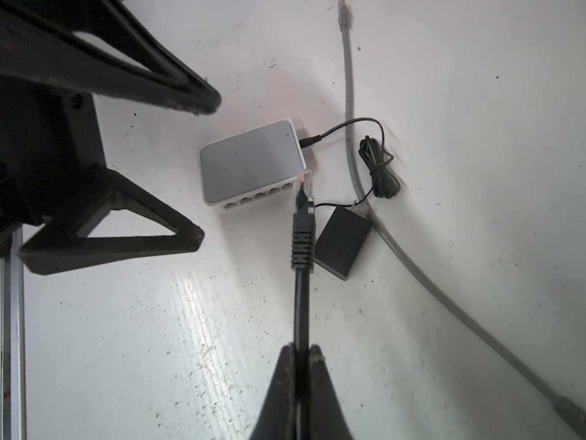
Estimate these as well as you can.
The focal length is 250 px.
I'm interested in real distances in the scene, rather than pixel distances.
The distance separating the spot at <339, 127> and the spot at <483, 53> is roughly 188 mm.
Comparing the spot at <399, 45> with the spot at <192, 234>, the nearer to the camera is the spot at <192, 234>.
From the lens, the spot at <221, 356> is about 213 mm away.
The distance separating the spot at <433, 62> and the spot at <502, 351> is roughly 279 mm.
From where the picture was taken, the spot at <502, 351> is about 180 mm away.
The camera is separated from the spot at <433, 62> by 277 mm.
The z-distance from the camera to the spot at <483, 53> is 271 mm.
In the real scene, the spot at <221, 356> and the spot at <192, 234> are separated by 117 mm, point to point.
